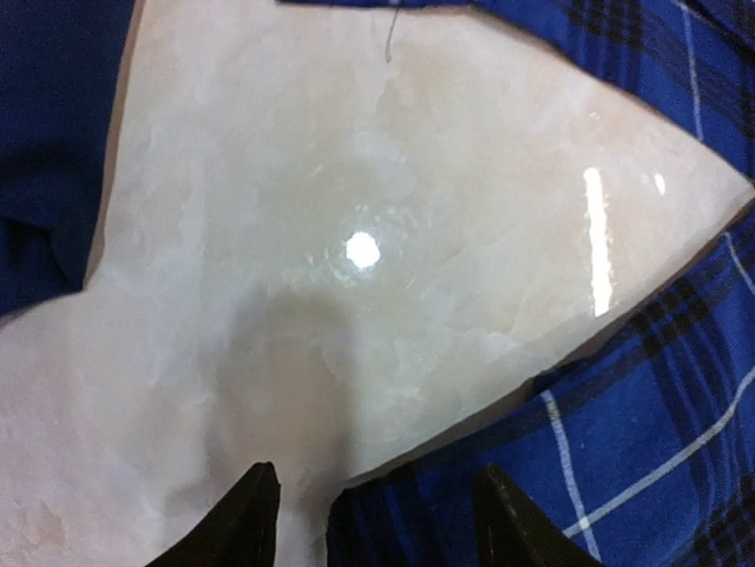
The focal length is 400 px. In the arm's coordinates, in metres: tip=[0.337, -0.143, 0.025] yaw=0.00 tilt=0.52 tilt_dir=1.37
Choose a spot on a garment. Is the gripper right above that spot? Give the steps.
Garment: pixel (61, 47)
Going straight down, the gripper lands at: (366, 453)
Offset right in the image ≈ -0.093 m
Offset up in the image ≈ 0.116 m
Image right, in the arm's axes = (cos(yaw), sin(yaw)) = (cos(0.00), sin(0.00)) = (1.000, 0.000)
Image up, in the arm's axes = (-sin(yaw), cos(yaw)) = (0.000, 1.000)
Move = offset right × image right + offset up × image up = -0.093 × (1.000, 0.000) + 0.116 × (0.000, 1.000) = (-0.093, 0.116) m
Target = tip + move = (0.337, -0.143) + (-0.093, 0.116) = (0.244, -0.027) m
Length of the move = √((-0.093)² + 0.116²) = 0.149 m
Lined up (within 0.02 m)? 0.149 ≥ 0.02, so no
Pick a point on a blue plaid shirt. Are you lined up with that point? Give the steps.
Blue plaid shirt: pixel (630, 443)
Going straight down, the gripper lands at: (366, 453)
Offset right in the image ≈ 0.082 m
Offset up in the image ≈ 0.001 m
Image right, in the arm's axes = (cos(yaw), sin(yaw)) = (cos(0.00), sin(0.00)) = (1.000, 0.000)
Image up, in the arm's axes = (-sin(yaw), cos(yaw)) = (0.000, 1.000)
Move = offset right × image right + offset up × image up = 0.082 × (1.000, 0.000) + 0.001 × (0.000, 1.000) = (0.082, 0.001) m
Target = tip + move = (0.337, -0.143) + (0.082, 0.001) = (0.419, -0.142) m
Length of the move = √(0.082² + 0.001²) = 0.082 m
Lined up (within 0.02 m)? 0.082 ≥ 0.02, so no
